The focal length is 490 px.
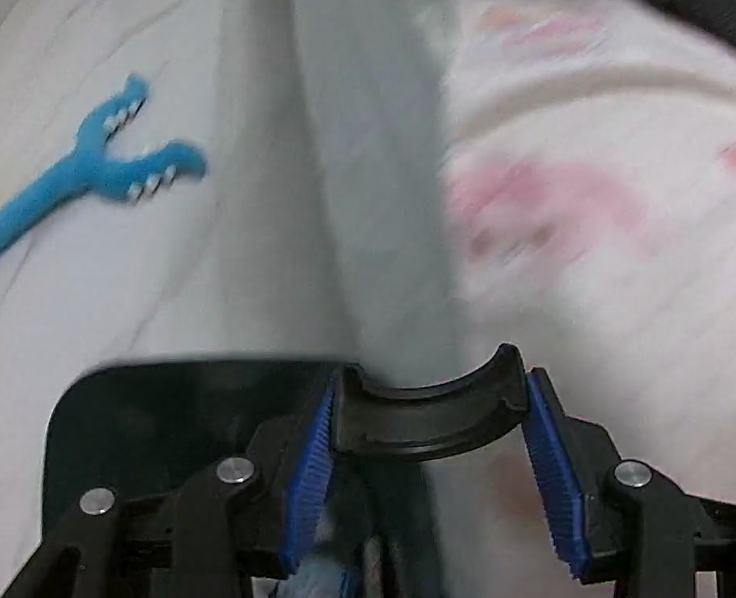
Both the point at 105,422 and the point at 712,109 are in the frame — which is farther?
the point at 105,422

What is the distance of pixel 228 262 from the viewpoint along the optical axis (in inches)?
24.08

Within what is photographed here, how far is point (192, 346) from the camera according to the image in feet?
1.836

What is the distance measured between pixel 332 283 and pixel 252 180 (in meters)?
0.204

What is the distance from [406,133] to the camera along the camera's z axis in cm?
20.7

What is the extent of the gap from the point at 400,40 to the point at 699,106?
141 mm

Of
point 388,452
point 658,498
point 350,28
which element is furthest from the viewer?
point 350,28

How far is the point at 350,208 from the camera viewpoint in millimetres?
288

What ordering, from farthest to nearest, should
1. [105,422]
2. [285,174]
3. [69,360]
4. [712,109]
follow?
[285,174] → [69,360] → [105,422] → [712,109]

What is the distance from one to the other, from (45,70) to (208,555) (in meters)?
1.115

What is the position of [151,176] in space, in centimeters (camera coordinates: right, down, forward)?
(-31.5, -16.6, 63.6)

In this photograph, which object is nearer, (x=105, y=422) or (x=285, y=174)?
(x=105, y=422)

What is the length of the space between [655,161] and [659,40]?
0.225ft

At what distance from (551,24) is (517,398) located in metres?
0.147

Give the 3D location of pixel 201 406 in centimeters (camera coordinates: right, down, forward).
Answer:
(-9.5, 6.1, 26.2)

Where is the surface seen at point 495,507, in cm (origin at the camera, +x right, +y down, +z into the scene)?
(3.9, 6.8, 14.3)

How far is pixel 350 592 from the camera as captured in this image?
43.1 cm

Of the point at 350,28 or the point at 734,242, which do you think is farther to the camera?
the point at 350,28

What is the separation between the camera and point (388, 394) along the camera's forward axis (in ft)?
0.401

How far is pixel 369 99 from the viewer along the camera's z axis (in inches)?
9.91

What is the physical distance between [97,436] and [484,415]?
23.6 cm

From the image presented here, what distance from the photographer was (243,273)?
1.989 ft

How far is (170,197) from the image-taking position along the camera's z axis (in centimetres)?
65.4
